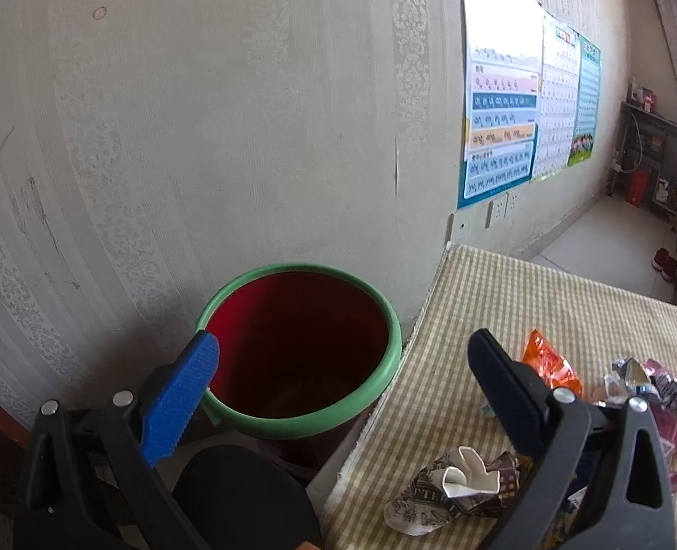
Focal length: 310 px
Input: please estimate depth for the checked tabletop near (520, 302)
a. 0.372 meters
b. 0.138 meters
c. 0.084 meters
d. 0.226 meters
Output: a
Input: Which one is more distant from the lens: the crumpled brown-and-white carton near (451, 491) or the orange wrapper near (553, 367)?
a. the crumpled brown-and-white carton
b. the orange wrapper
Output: b
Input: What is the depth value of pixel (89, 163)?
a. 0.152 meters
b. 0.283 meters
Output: b
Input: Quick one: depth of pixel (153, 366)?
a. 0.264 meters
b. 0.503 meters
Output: b
